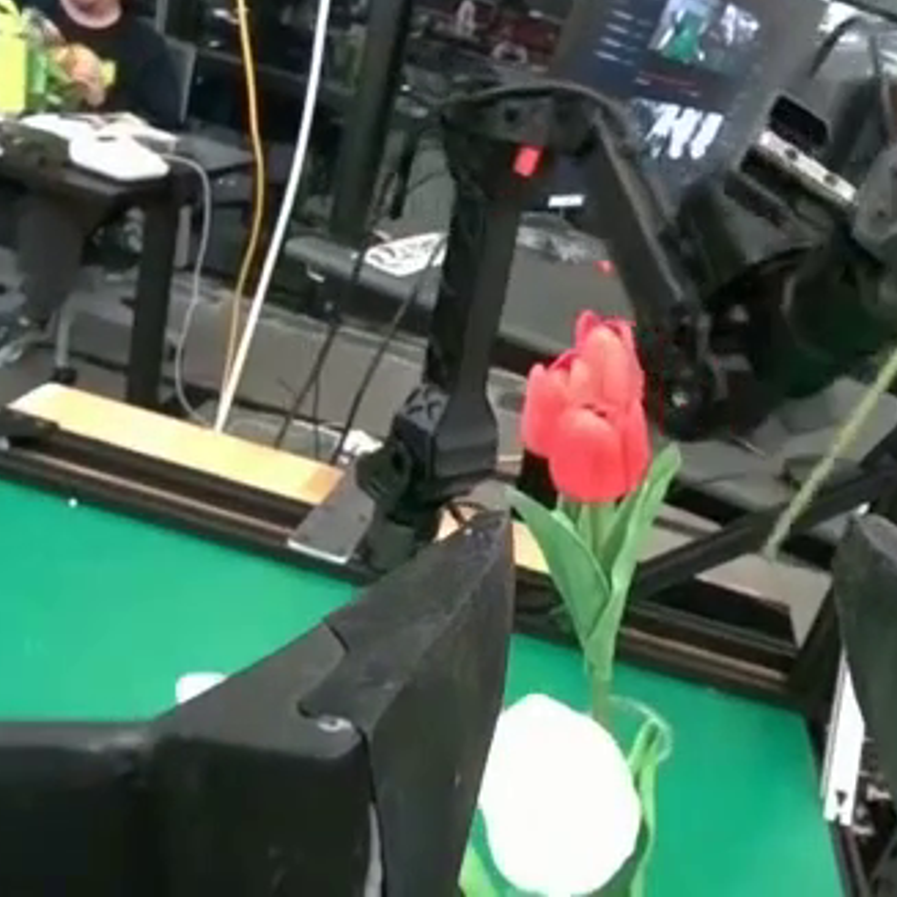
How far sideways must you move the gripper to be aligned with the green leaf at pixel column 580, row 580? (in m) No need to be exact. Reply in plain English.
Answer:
0.01 m to the left, approximately.
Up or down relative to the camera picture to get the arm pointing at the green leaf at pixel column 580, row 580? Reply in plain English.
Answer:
In the picture, down.
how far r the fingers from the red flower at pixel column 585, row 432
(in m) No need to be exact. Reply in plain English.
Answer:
My estimate: 0.24 m.
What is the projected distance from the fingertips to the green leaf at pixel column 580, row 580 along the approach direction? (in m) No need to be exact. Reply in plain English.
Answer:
The green leaf at pixel column 580, row 580: 0.24 m.
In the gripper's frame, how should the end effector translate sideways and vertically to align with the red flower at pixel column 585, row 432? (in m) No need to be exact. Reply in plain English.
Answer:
Go 0.01 m to the left and 0.07 m down.
